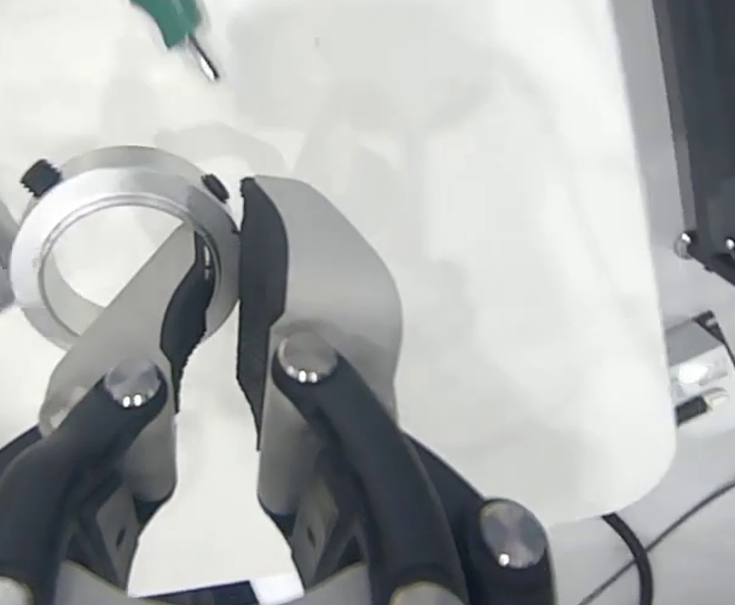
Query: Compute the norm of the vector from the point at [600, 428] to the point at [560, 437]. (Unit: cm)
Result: Around 1.3 cm, point to point.
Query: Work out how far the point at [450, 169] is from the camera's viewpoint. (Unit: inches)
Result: About 6.8 in from the camera.
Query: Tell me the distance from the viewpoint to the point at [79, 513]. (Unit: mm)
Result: Estimated at 69 mm.
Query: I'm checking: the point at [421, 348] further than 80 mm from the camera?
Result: yep
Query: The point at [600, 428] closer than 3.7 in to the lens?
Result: nope
